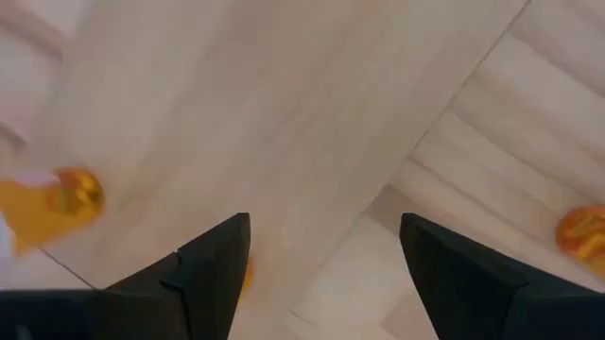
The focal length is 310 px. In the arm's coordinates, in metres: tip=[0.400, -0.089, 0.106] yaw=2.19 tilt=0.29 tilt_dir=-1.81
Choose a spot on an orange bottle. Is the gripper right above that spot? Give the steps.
Orange bottle: pixel (51, 201)
Spot straight below the gripper: (341, 188)
Offset right in the image ≈ -0.150 m
Offset up in the image ≈ -0.005 m
Image right, in the arm's axes = (cos(yaw), sin(yaw)) = (cos(2.19), sin(2.19)) = (-0.580, 0.814)
Image up, in the arm's axes = (-sin(yaw), cos(yaw)) = (-0.814, -0.580)
Move = offset right × image right + offset up × image up = -0.150 × (-0.580, 0.814) + (-0.005) × (-0.814, -0.580) = (0.091, -0.119) m
Target = tip + move = (0.400, -0.089) + (0.091, -0.119) = (0.491, -0.208) m
Distance to move = √(0.091² + (-0.119)²) = 0.150 m
Lined up (within 0.02 m)? 0.150 ≥ 0.02, so no
